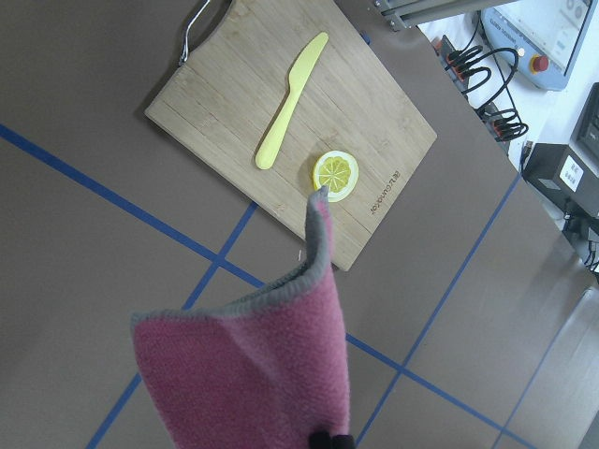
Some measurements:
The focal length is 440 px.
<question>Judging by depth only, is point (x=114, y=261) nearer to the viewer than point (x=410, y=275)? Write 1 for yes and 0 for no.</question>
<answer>1</answer>
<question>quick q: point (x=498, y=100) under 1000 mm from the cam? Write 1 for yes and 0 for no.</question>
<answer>1</answer>
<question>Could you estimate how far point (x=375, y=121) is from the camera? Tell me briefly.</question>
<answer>Estimated at 571 mm.</answer>
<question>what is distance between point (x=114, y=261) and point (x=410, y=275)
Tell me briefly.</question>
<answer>436 mm</answer>
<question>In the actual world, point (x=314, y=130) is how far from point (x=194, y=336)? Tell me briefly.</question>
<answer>roughly 395 mm</answer>
